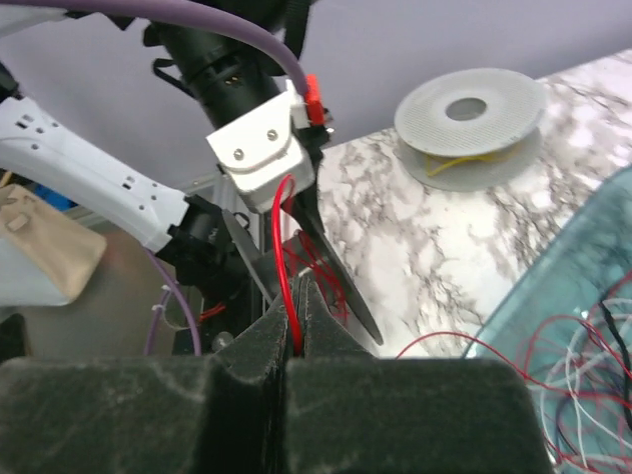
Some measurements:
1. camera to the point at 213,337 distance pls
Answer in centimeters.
51.1
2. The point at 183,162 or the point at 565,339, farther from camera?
point at 183,162
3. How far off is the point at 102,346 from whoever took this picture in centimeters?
57.1
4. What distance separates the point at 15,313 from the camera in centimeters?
67.3
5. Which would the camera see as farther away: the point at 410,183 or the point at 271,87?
point at 410,183
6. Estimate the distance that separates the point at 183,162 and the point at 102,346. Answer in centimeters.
35.5
